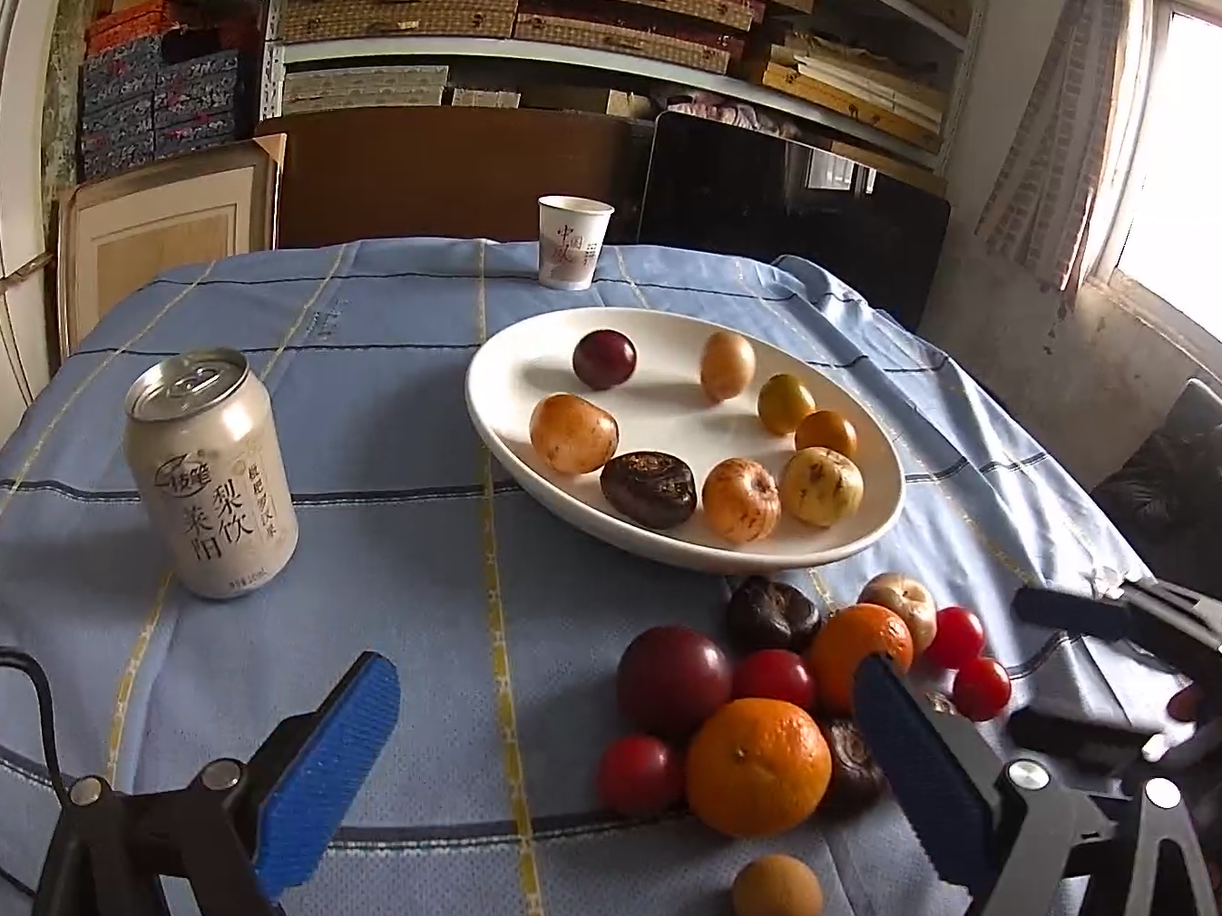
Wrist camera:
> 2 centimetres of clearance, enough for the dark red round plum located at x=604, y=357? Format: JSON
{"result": false}
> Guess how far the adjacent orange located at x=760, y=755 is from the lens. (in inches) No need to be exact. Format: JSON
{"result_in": 6}
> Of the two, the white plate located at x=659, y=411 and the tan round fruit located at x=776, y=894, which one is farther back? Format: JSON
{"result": "white plate"}
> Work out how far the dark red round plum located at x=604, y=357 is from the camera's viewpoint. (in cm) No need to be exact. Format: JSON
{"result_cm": 33}
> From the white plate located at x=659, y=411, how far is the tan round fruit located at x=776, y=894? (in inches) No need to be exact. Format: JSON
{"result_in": 11}
